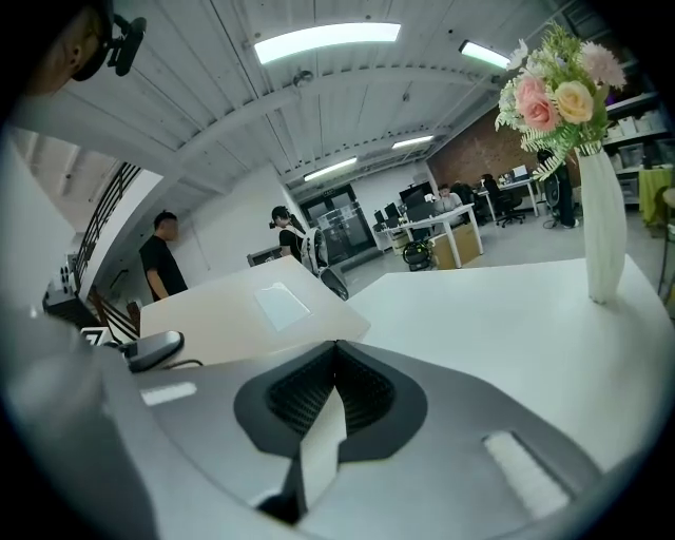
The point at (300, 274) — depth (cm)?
about 35 cm
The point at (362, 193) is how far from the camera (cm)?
about 456 cm
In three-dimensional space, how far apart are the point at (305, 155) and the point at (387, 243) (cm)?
about 328 cm
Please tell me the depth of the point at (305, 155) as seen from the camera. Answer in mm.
about 2908 mm
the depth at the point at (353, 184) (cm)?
about 451 cm
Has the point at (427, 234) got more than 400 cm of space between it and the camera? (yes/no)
no
